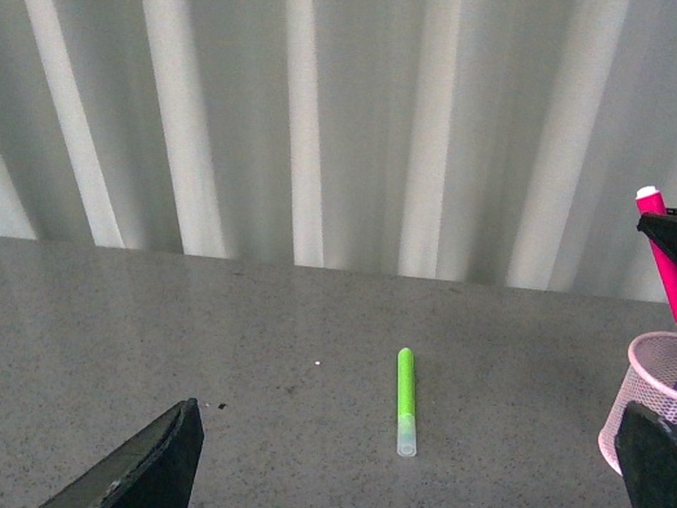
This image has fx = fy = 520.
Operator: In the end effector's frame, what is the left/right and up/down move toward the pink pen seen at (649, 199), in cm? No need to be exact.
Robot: 18cm right / 3cm down
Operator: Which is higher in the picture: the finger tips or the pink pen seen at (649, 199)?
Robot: the pink pen seen at (649, 199)
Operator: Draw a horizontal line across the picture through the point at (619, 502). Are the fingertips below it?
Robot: no
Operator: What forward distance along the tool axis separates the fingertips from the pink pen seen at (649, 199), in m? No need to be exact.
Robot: 0.24m
